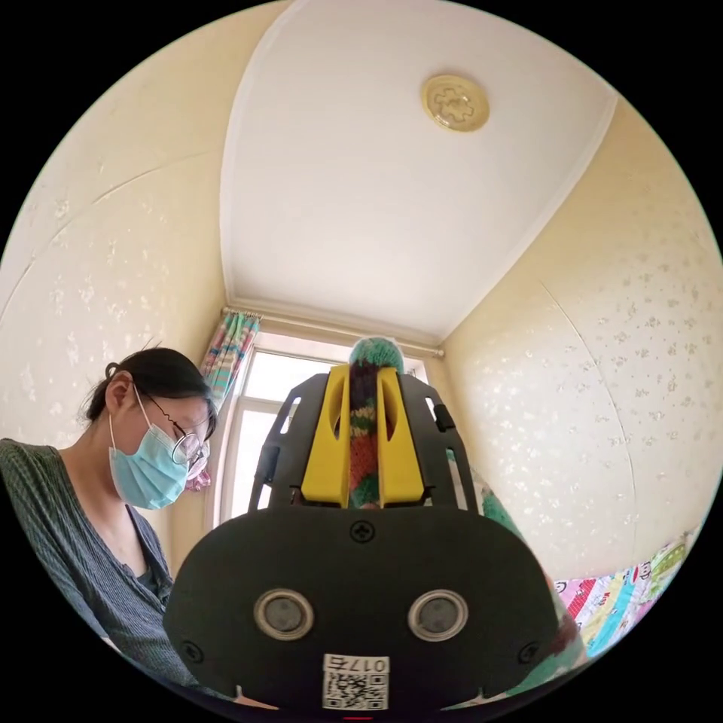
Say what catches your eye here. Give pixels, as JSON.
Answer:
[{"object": "green sweater", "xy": [364, 453]}, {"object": "window", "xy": [248, 422]}]

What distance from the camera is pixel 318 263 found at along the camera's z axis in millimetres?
1517

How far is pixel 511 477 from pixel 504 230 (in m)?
1.934

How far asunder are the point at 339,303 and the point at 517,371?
63.31 inches

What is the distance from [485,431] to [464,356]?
76.4 cm

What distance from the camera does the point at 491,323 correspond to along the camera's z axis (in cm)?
169.8

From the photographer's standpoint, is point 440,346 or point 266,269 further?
point 440,346

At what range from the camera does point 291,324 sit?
1.681 meters

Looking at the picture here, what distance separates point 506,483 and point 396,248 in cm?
199.3

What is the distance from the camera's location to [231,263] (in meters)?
1.400

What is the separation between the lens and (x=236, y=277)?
150.0 cm

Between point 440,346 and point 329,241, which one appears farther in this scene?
point 440,346

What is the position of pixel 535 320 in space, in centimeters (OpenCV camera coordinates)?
(133.0, -36.8, 127.0)

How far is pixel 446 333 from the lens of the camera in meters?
2.216

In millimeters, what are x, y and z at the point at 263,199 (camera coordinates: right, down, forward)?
(-673, -1146, 1061)

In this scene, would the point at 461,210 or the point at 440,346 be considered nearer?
the point at 461,210

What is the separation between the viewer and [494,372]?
1.602 meters

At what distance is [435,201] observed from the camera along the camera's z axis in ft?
3.798
